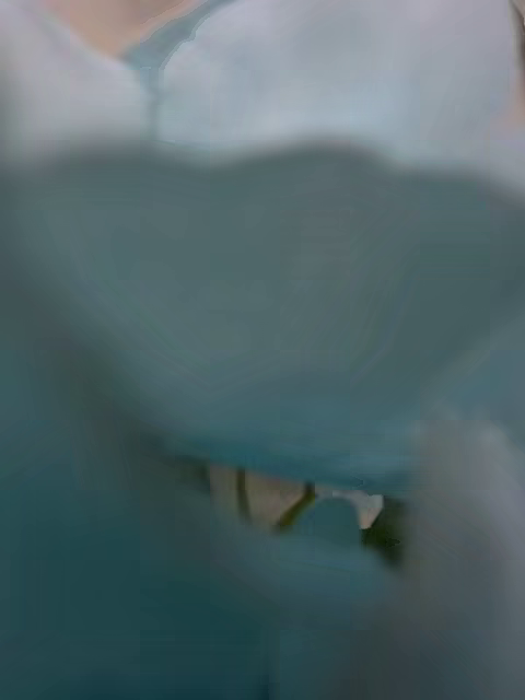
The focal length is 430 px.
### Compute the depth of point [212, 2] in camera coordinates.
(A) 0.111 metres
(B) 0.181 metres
(A) 0.111 metres

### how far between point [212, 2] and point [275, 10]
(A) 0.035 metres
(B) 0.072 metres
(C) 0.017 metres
(C) 0.017 metres

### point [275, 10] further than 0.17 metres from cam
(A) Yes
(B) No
(B) No

